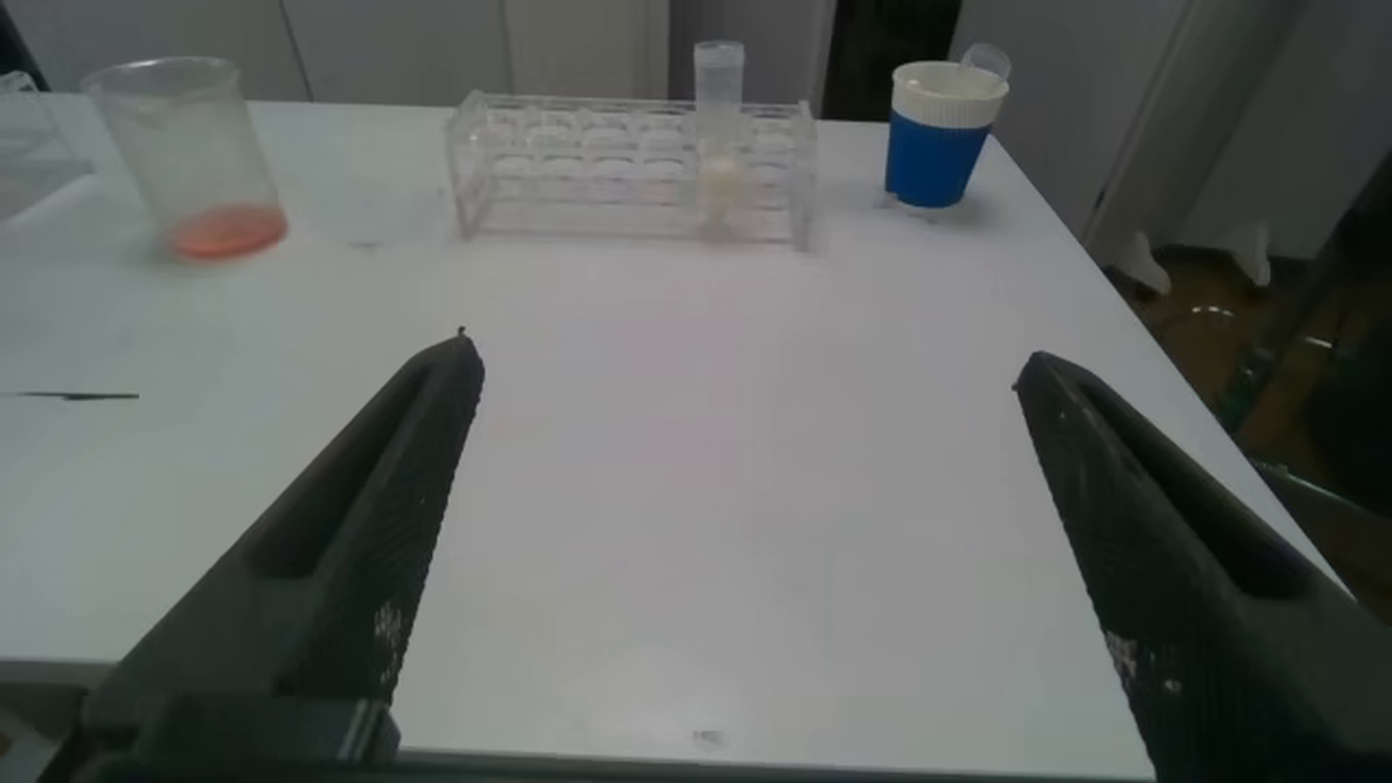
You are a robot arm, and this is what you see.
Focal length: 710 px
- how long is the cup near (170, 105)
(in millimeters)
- 121 mm
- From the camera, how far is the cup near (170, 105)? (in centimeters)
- 39.3 cm
